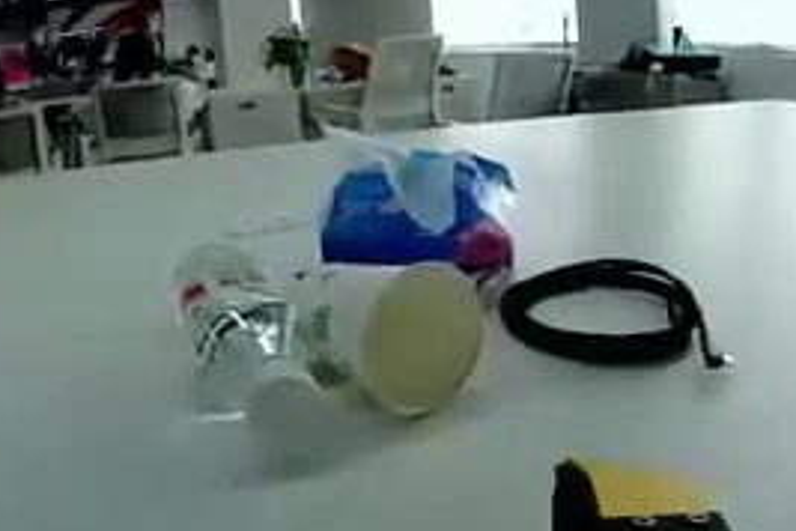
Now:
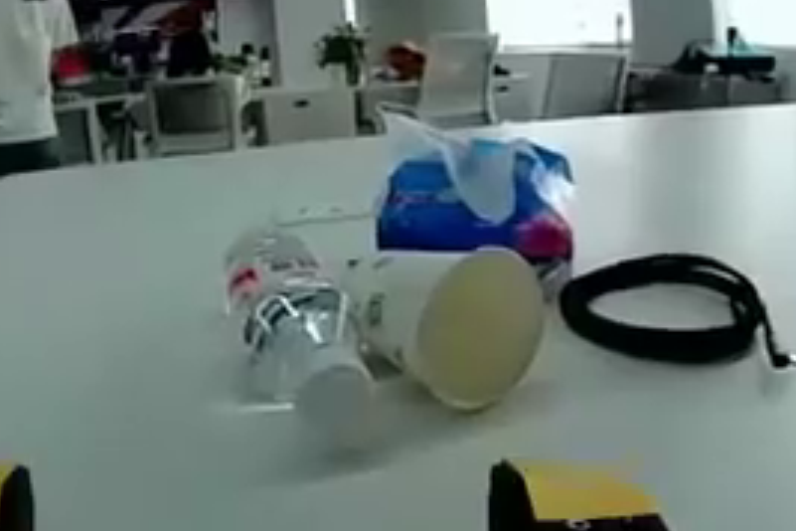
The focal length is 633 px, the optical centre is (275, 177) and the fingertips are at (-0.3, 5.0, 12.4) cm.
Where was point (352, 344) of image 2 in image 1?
[299, 356]
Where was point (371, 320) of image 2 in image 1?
[317, 332]
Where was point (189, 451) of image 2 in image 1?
[144, 463]
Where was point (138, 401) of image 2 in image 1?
[93, 413]
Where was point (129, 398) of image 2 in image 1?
[84, 411]
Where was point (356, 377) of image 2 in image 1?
[303, 389]
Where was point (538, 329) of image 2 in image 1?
[478, 337]
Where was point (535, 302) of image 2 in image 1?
[474, 312]
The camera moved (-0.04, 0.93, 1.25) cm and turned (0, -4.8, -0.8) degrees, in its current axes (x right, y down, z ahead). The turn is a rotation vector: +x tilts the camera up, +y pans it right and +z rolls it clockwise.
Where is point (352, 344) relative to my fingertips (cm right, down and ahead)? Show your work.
Same point in image 1: (299, 356)
Lens distortion: small
Without the rotation = (299, 356) rotated by (0, 4.8, 0.8) degrees = (350, 358)
Shift in y = 358 − 344 = 14 px
Pixels from centre = 358 − 177 = 181 px
Depth = (focal length × move down − pixels from centre × move ahead) ÷ shift = (633 × 0.93 − 181 × 1.25) ÷ 14 = (588.69 − 226.25) ÷ 14 = 362.44 ÷ 14 = 25.9 cm
Right of the camera ≈ 3.2 cm
Down from the camera ≈ 7.0 cm
Offset = (right, down, depth) − fingertips = (3.2, 7.0, 25.9) − (-0.3, 5.0, 12.4) = (3.5, 2.0, 13.5) cm
Would the fingertips close on that exact spot? no
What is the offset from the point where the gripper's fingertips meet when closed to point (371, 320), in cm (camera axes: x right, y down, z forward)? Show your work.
Same point in image 1: (317, 332)
Lens distortion: small
Without the rotation = (317, 332) rotated by (0, 4.8, 0.8) degrees = (368, 334)
Shift in y = 334 − 320 = 14 px
Pixels from centre = 334 − 177 = 157 px
Depth = (focal length × move down − pixels from centre × move ahead) ÷ shift = (633 × 0.93 − 157 × 1.25) ÷ 14 = (588.69 − 196.25) ÷ 14 = 392.44 ÷ 14 = 28.0 cm
Right of the camera ≈ 4.4 cm
Down from the camera ≈ 6.5 cm
Offset = (right, down, depth) − fingertips = (4.4, 6.5, 28.0) − (-0.3, 5.0, 12.4) = (4.7, 1.5, 15.6) cm
Would the fingertips close on that exact spot? no
